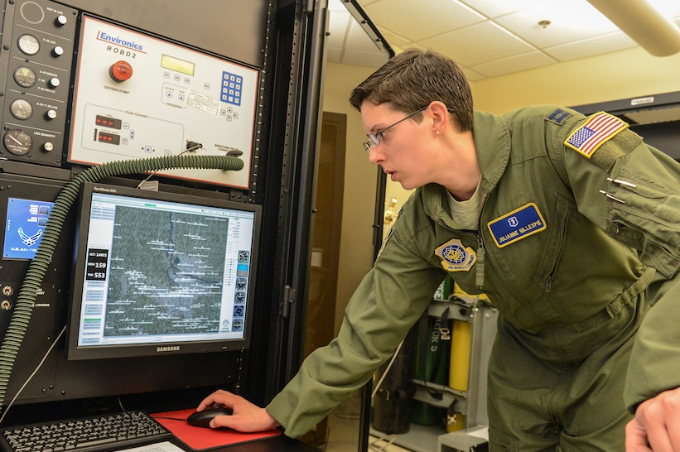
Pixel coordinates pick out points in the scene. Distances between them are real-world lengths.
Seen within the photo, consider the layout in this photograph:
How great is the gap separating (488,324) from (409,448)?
0.94 m

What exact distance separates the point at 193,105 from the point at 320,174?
613 millimetres

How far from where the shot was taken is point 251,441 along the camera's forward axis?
1.09 meters

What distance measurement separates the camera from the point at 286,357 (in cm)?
138

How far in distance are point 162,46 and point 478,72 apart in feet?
12.7

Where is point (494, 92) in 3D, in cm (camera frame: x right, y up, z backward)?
(143, 124, -475)

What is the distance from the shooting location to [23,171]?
1.10 m

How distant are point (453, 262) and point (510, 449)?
1.73 feet

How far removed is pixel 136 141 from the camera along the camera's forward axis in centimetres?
125

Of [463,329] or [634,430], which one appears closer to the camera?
[634,430]

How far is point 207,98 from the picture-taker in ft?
4.53

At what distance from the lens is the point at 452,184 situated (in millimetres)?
1183

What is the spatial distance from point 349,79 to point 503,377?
1161mm

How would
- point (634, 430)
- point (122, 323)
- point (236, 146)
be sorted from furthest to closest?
point (236, 146) → point (122, 323) → point (634, 430)

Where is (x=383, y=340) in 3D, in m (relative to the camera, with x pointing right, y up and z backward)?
(0.10, -0.28, -1.24)

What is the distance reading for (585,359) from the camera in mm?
1208

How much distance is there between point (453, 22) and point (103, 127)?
3054 millimetres

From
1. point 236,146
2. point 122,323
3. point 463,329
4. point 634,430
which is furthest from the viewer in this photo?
point 463,329

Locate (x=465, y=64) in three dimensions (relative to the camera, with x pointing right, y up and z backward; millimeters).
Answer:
(1083, 1403, -4445)

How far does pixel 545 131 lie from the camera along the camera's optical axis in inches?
43.0

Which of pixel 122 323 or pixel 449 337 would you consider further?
pixel 449 337

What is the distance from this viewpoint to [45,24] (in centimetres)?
112

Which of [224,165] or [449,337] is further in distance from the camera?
[449,337]
